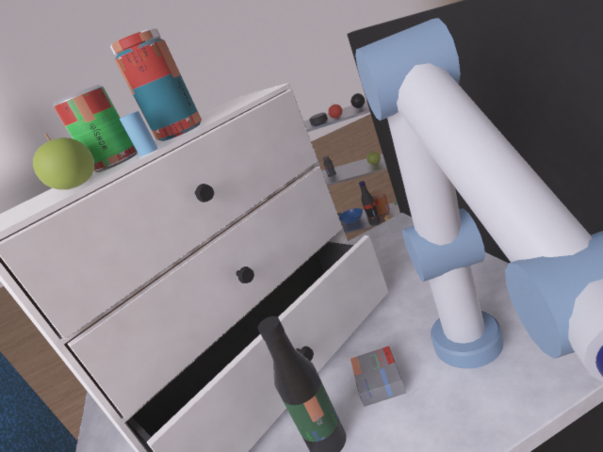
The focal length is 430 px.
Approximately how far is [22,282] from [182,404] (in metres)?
0.382

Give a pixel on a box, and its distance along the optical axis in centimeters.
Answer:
(377,377), 67.4 centimeters

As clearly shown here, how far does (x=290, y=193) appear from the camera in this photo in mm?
772

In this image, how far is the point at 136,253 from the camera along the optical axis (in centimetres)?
58.9

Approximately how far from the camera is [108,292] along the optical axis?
56.8 centimetres

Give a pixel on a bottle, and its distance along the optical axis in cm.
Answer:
(302,391), 56.1 cm

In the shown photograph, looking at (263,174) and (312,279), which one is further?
(312,279)

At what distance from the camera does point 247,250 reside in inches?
28.16

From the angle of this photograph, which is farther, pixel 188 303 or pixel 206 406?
pixel 188 303

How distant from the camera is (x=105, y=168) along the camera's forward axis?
2.054 ft

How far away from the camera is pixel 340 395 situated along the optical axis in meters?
0.706

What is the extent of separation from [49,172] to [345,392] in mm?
548

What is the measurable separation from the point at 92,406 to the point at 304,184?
0.667 meters

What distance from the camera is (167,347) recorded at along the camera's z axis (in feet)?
2.065

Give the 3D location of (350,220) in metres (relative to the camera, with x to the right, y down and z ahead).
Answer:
(0.254, -0.027, 2.240)

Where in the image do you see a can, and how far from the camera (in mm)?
(96, 126), 604 mm

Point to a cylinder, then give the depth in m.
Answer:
[138,133], 0.607 m

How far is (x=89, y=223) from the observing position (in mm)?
545

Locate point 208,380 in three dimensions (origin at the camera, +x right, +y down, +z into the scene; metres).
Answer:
(-0.173, 0.289, 0.797)

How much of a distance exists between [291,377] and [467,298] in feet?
0.926

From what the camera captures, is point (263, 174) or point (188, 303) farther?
point (263, 174)
